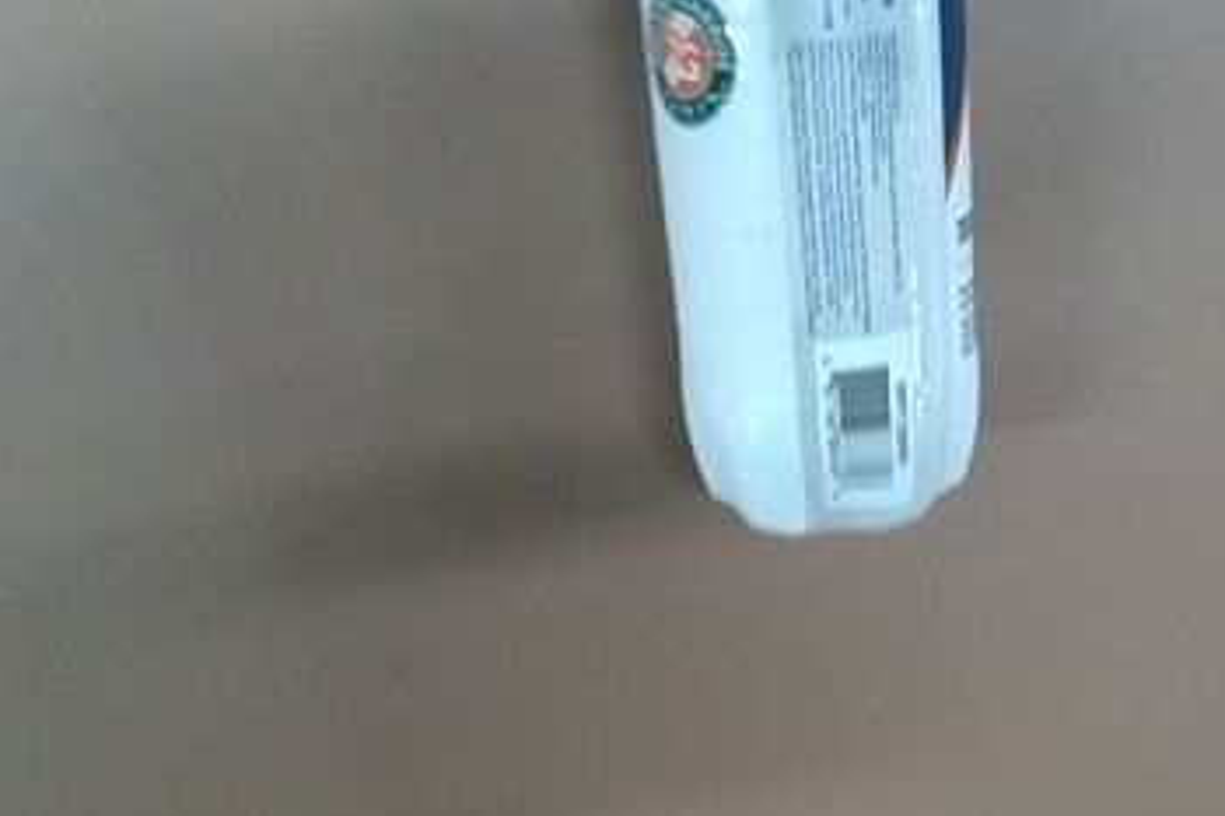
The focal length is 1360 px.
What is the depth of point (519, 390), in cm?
38.2
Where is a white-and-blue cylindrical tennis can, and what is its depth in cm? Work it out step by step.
Position in the image: (810, 120)
Opposite edges: (649, 100), (964, 86)
Span in pixels = √((964 - 649)² + (100 - 86)²) = 315 px
True span ≈ 7.0 cm
Distance = focal length × true span / span in pixels = 1360 × 7.0 / 315 = 30.2 cm
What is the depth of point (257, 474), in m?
0.39
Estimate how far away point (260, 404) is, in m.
0.38
